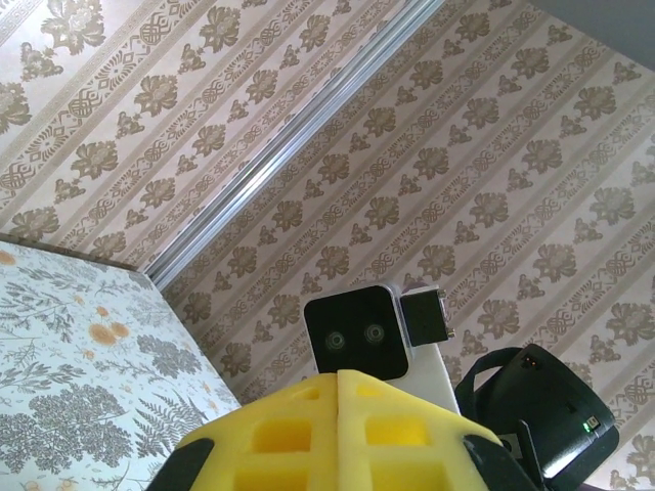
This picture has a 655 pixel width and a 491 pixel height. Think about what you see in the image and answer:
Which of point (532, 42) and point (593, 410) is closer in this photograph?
point (593, 410)

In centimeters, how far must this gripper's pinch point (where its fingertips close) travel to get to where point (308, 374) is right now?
67.8

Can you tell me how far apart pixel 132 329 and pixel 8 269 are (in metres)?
0.184

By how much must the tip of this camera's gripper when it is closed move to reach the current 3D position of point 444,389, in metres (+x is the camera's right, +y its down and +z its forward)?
(0.045, 0.025, 0.070)

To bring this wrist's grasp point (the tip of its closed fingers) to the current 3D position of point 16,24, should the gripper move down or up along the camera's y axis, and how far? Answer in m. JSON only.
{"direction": "up", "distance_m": 0.272}

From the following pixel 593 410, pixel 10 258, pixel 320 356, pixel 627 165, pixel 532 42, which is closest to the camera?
pixel 320 356

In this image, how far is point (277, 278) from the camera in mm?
800

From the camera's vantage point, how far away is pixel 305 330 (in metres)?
0.760

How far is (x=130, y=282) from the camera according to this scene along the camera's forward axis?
736 millimetres

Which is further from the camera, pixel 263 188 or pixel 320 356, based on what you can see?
pixel 263 188

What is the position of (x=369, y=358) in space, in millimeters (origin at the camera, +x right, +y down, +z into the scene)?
(17, 48, 170)

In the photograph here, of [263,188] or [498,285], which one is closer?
[498,285]

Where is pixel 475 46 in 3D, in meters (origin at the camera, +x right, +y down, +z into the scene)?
(0.292, -0.404, 0.800)

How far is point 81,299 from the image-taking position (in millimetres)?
580

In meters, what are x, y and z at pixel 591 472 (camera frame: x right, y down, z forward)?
(0.146, 0.127, 0.222)

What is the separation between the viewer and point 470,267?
70.8 centimetres

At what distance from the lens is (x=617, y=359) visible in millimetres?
617

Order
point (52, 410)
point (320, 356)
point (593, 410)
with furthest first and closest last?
1. point (52, 410)
2. point (593, 410)
3. point (320, 356)

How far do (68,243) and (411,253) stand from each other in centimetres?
59.7

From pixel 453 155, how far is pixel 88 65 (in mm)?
605

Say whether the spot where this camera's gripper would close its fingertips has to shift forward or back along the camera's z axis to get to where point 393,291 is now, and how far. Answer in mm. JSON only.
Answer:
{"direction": "forward", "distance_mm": 78}

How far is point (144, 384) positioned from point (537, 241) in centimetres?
66.0

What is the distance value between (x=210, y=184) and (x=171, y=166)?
0.365ft

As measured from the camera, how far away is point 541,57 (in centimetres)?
75.7

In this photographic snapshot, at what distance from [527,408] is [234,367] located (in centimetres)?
66.1

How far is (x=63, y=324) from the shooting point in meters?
0.510

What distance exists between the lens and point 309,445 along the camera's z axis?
0.066 meters
